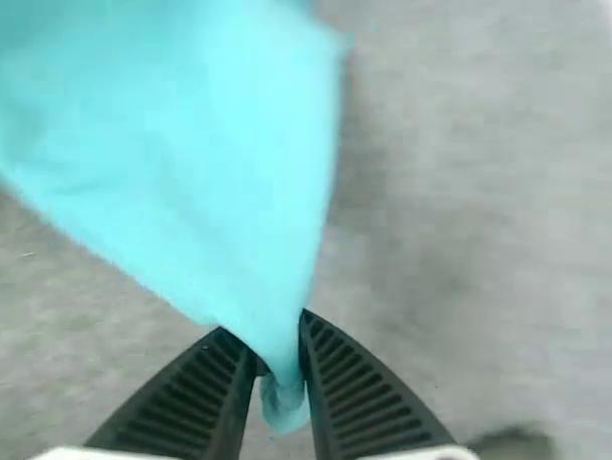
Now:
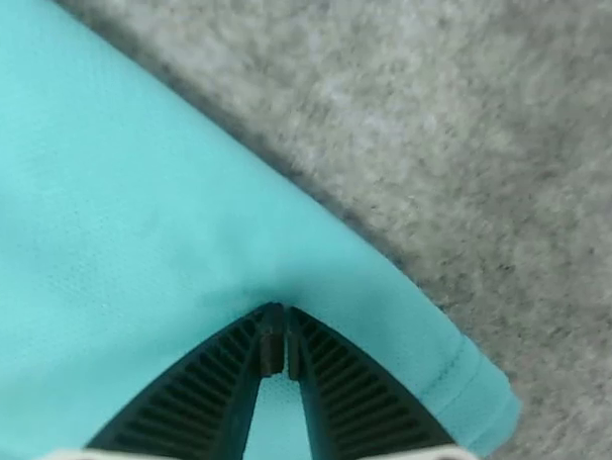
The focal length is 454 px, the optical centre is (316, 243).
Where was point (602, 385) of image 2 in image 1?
[464, 320]
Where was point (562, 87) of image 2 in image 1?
[467, 192]
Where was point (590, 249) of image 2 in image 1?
[468, 257]
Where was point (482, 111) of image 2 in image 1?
[440, 192]
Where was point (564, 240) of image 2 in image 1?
[459, 250]
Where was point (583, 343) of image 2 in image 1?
[459, 297]
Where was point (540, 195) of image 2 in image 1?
[454, 229]
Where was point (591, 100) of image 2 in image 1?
[477, 199]
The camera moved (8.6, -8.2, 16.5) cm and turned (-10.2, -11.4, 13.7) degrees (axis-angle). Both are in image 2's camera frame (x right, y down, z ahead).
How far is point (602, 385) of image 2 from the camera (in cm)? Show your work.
Match in image 1: (464, 320)
Lens distortion: small
With the camera's turn undone = (464, 320) rotated by (10.2, 11.4, -13.7) degrees = (576, 191)
Shift in y = 191 − 385 = -194 px
Pixels from centre = 191 − 243 = -52 px
Depth = (focal length × move down − pixels from centre × move ahead) / shift = (454 × (-8.2) − (-52) × 16.5) / (-194) = (-3722.8 − (-858)) / (-194) = -2864.8 / (-194) = 14.8 cm
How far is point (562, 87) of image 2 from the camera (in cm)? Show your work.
Match in image 1: (467, 192)
Lens distortion: small
With the camera's turn undone = (467, 192) rotated by (10.2, 11.4, -13.7) degrees = (555, 48)
Shift in y = 48 − 87 = -39 px
Pixels from centre = 48 − 243 = -195 px
Depth = (focal length × move down − pixels from centre × move ahead) / shift = (454 × (-8.2) − (-195) × 16.5) / (-39) = (-3722.8 − (-3217.5)) / (-39) = -505.3 / (-39) = 13.0 cm
